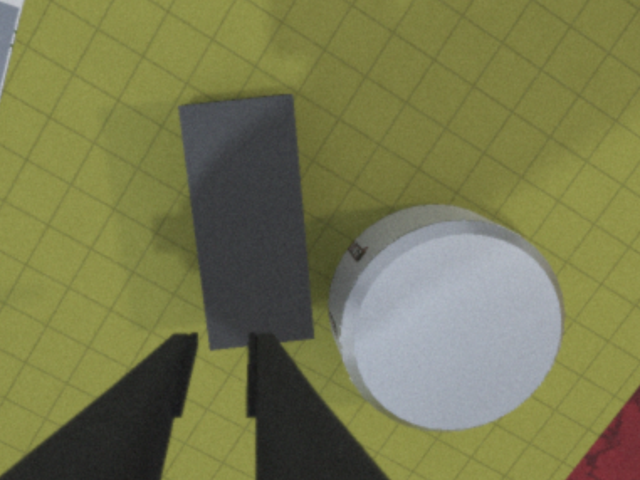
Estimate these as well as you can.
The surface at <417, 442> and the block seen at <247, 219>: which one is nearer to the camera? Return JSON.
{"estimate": "block seen at <247, 219>"}
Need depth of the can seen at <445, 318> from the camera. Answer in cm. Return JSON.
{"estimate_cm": 19.9}
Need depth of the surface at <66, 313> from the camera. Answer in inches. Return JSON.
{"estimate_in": 8.3}
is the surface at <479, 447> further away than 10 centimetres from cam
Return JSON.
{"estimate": true}
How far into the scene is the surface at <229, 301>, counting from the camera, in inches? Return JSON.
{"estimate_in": 7.5}
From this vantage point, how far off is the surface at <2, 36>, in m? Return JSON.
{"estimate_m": 0.176}
